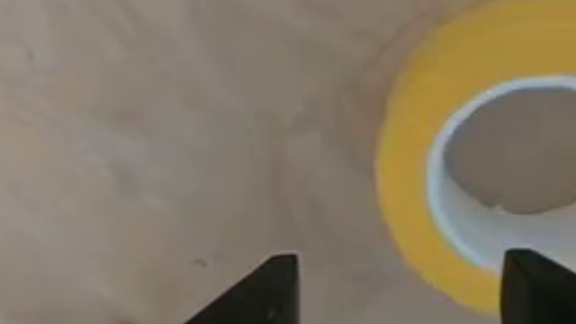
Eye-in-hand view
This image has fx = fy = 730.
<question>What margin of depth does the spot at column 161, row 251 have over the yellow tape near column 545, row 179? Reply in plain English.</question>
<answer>With the yellow tape near column 545, row 179 set to zero depth, the spot at column 161, row 251 sits at 30 millimeters.</answer>
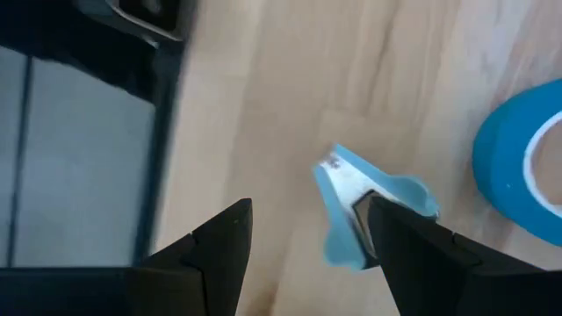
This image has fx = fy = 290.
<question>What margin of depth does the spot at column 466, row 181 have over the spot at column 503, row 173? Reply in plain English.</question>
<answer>With the spot at column 503, row 173 set to zero depth, the spot at column 466, row 181 sits at 23 millimeters.</answer>
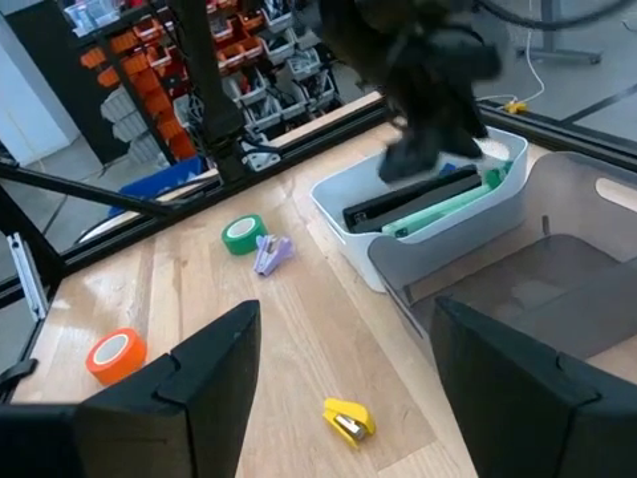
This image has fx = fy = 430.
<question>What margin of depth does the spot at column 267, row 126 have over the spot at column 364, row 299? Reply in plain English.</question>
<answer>With the spot at column 364, row 299 set to zero depth, the spot at column 267, row 126 sits at 1879 millimeters.</answer>
